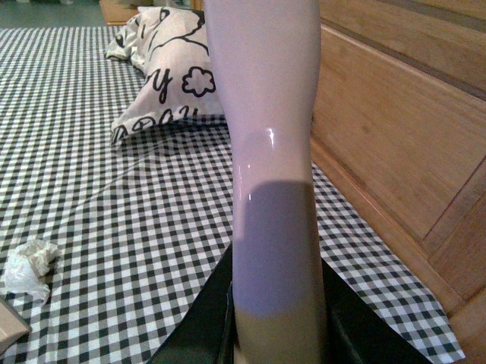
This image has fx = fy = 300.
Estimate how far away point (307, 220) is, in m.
0.08
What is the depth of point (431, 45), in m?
0.36
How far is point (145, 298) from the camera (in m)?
0.37
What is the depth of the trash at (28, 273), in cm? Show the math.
True size ≈ 6.8 cm
Endpoints: (24, 293), (35, 239)
Size in pixels = √((35 - 24)² + (293 - 239)²) = 55 px
Depth = focal length × true size / size in pixels = 300 × 6.8 / 55 = 37.1 cm
